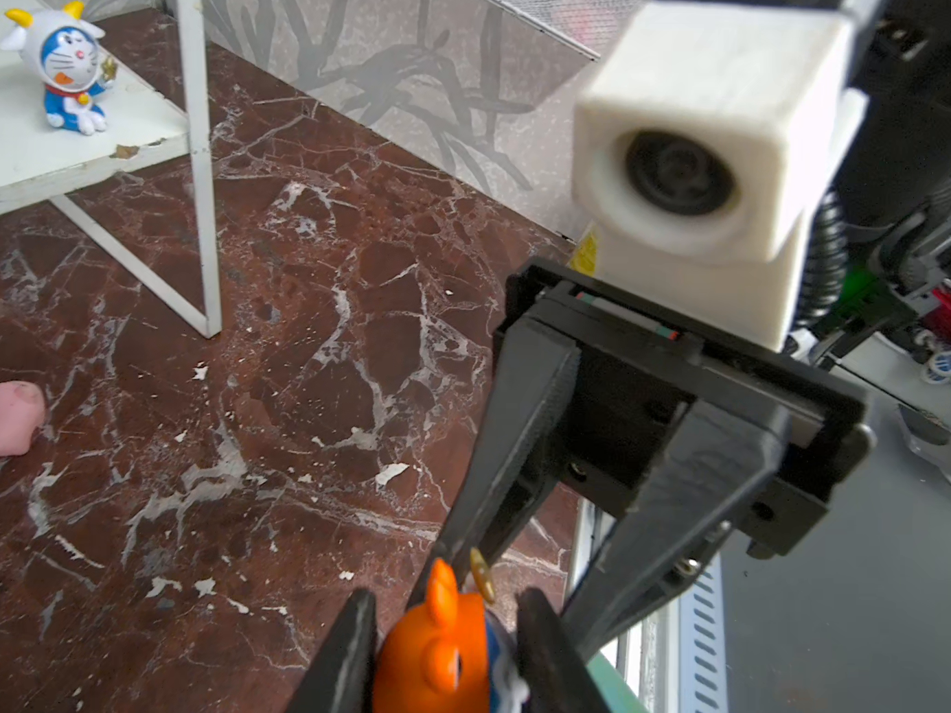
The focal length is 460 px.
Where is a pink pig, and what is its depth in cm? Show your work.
Location: (3, 417)
Edge pixels: (2, 457), (5, 381)
Size in the image = √((5 − 2)² + (457 − 381)²) = 76 px
Physical size ≈ 4.1 cm
Distance from the camera = focal length × physical size / size in the image = 460 × 4.1 / 76 = 24.8 cm
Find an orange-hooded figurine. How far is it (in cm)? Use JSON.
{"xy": [439, 676], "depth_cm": 7.3}
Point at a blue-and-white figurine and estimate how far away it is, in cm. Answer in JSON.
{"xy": [68, 71], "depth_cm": 20.0}
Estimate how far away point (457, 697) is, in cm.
7.4
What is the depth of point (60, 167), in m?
0.204
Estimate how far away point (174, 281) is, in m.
0.386
